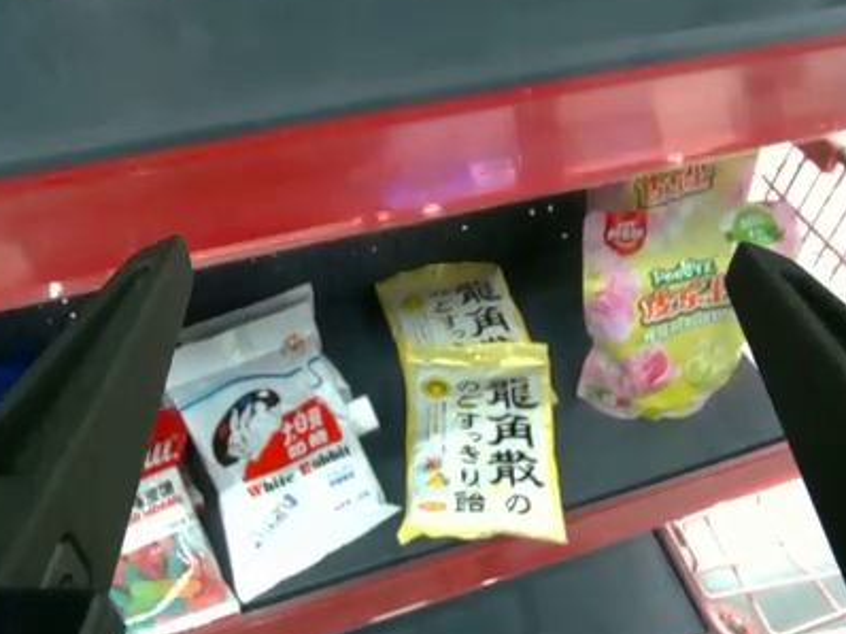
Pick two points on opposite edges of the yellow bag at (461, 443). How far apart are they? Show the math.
Actual size ≈ 12.5 cm
Edges: (407, 444), (554, 442)
Apparent size = √((554 - 407)² + (444 - 442)²) = 147 px
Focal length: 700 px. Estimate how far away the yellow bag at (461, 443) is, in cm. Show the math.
Depth = focal length · actual size / apparent size = 700 · 12.5 / 147 = 59.5 cm
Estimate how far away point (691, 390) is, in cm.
61.8
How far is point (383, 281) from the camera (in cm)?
73.5
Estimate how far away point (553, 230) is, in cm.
76.7
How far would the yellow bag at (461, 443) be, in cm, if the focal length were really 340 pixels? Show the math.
Depth = focal length · actual size / apparent size = 340 · 12.5 / 147 = 28.9 cm
